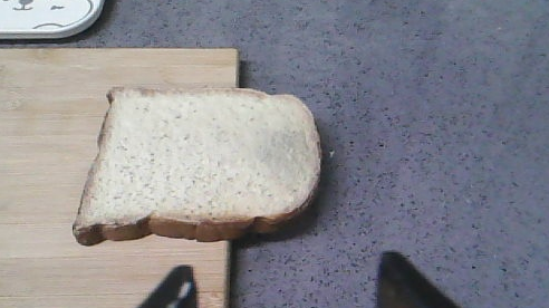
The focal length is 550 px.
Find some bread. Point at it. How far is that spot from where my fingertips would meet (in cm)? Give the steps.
Where the fingertips would meet: at (295, 300), depth ≈ 11.7 cm
Bread: at (196, 163), depth ≈ 33.0 cm
Forward = object depth - fingertip depth = 33.0 - 11.7 = 21.3 cm
Right of the fingertips ≈ -5.3 cm
Down from the fingertips ≈ -2.4 cm
Total distance = sqrt(forward^2 + right^2 + down^2) = sqrt(21.3^2 + (-5.3)^2 + (-2.4)^2) = 22.1 cm
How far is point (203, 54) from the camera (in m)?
0.41
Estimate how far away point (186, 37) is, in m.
0.45
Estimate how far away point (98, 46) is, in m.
0.44
